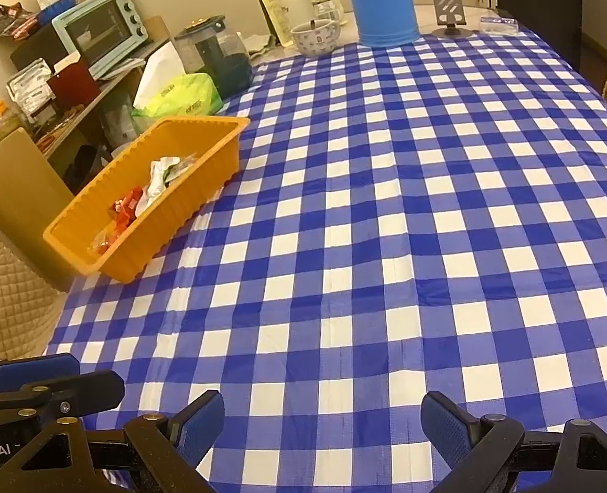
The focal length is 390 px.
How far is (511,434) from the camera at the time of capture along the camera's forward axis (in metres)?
0.072

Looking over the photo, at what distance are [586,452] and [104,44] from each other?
1.602m

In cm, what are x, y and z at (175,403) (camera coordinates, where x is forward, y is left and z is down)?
(30.4, 11.2, 13.1)

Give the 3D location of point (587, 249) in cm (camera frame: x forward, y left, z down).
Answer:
(29.2, -25.9, -0.7)

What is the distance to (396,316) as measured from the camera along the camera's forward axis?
305 mm

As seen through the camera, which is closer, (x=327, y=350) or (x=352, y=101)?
(x=327, y=350)

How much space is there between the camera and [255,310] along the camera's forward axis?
0.351m

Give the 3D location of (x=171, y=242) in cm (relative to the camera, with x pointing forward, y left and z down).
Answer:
(45.8, 15.9, -0.8)

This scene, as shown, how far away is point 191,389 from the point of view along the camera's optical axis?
312 mm

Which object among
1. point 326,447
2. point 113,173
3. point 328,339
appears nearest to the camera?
point 326,447

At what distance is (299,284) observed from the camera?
1.174 ft

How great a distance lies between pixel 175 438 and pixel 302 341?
23.3 cm

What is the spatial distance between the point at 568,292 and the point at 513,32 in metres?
0.664

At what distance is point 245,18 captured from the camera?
53.80 inches

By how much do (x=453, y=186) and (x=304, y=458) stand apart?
30.1 centimetres

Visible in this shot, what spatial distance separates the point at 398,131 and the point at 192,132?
0.294 meters

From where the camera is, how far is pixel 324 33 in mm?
717

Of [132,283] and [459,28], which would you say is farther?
[459,28]

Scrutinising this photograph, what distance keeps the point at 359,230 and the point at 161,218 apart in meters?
0.227

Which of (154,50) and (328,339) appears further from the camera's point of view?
(154,50)

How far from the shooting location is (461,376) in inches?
10.06

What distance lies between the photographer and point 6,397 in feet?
0.355

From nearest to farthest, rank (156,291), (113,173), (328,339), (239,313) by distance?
(328,339), (239,313), (156,291), (113,173)
